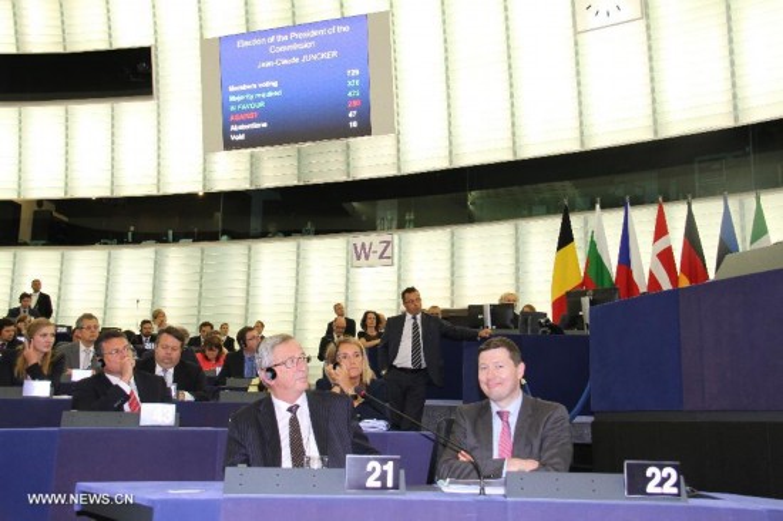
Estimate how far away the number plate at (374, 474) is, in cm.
266.8
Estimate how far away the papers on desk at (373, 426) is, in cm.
570.3
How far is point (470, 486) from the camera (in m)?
2.852
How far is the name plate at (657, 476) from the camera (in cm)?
260.7
